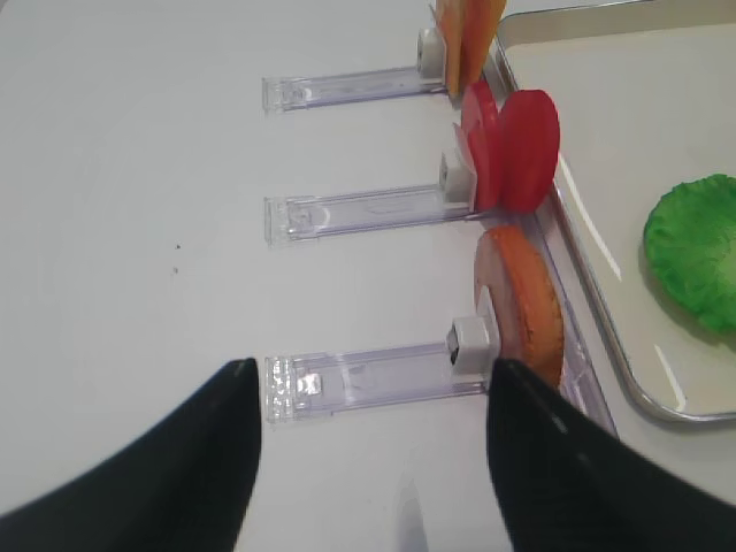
**Question:** Work out whether, in its camera frame, the gripper shifts up or down to point straight at the red tomato slice at x=527, y=120.
**Answer:** Up.

**Question:** Robot, how far are your fingertips from the tray at x=637, y=75? In centimetres, please.
**Answer:** Roughly 44 centimeters.

**Question:** Please say if the red tomato slice at x=527, y=120 is on the left or right of the tool.
**Answer:** Right.

**Question:** How far should I advance the hand so its fingertips are level with the red tomato slice at x=527, y=120? In centimetres, please.
**Answer:** Roughly 24 centimeters.

